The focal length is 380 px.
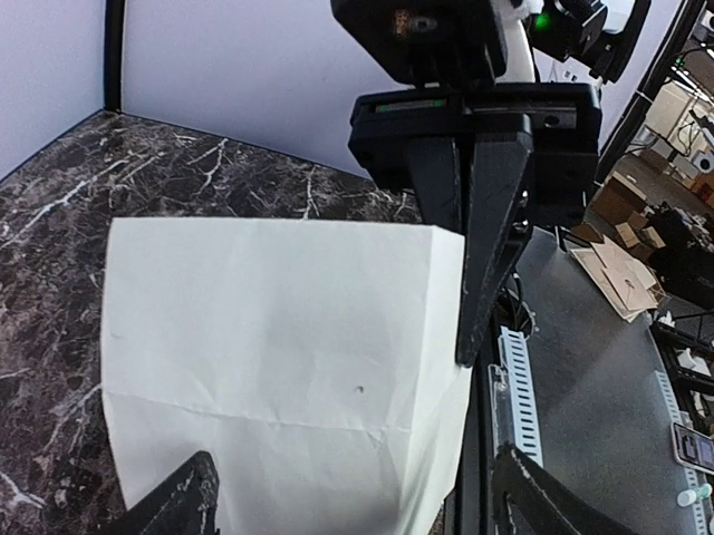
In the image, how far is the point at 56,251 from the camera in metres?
0.376

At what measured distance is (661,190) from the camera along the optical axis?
127.01 inches

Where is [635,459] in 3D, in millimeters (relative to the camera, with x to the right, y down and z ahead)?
(404, 267, 385)

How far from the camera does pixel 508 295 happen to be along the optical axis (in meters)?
0.543

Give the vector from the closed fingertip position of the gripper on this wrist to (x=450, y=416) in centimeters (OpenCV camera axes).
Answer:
(3.2, -0.4, 2.8)

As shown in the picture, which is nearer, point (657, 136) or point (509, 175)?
point (509, 175)

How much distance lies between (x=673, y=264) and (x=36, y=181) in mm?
3834

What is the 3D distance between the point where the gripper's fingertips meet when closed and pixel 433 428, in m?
0.025

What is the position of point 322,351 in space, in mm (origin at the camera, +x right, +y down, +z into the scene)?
(-6, 20, 89)

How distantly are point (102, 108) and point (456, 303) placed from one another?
0.870 m

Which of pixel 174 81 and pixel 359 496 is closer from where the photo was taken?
pixel 359 496

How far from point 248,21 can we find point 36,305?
1.845 ft

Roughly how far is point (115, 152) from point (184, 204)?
0.198m

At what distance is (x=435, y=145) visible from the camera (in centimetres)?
13.1

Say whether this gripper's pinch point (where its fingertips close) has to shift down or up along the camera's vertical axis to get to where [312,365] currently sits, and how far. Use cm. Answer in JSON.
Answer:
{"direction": "up", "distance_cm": 3.1}

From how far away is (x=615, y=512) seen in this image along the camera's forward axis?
32.5 centimetres

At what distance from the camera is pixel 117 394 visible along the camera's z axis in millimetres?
97

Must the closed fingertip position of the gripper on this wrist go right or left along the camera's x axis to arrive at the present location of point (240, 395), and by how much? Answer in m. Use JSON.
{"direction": "left", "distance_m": 0.030}

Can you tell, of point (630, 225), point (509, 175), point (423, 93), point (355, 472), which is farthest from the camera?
point (630, 225)

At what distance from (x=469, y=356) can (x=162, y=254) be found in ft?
0.334

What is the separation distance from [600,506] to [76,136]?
0.977 metres

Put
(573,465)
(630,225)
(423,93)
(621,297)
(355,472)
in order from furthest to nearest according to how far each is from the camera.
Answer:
1. (630,225)
2. (621,297)
3. (573,465)
4. (423,93)
5. (355,472)

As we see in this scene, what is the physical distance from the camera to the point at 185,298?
0.095 meters

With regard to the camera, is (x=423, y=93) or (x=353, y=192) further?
(x=353, y=192)

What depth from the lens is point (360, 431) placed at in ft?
0.286

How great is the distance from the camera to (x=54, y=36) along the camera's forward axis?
0.434 meters

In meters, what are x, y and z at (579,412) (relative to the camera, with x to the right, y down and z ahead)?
(0.310, 0.192, 0.423)
